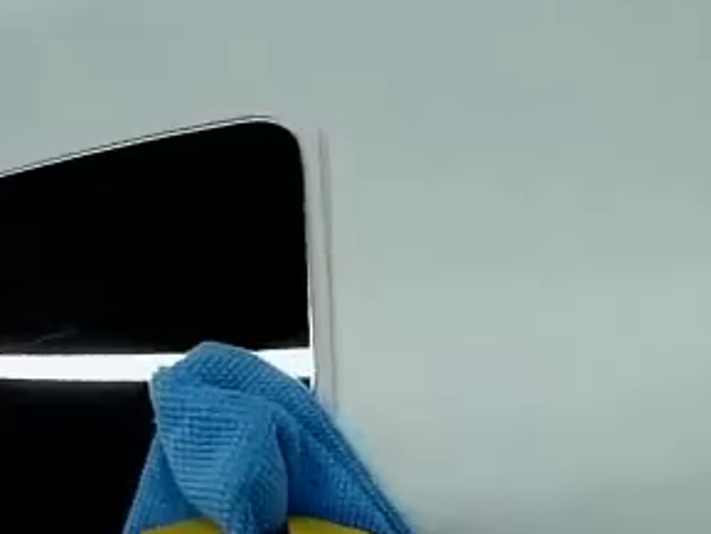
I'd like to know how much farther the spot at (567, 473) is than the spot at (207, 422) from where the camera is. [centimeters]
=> ~3.3 centimeters
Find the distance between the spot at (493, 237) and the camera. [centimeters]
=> ~14.7 centimeters
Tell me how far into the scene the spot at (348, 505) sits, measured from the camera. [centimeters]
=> ~10.2 centimeters
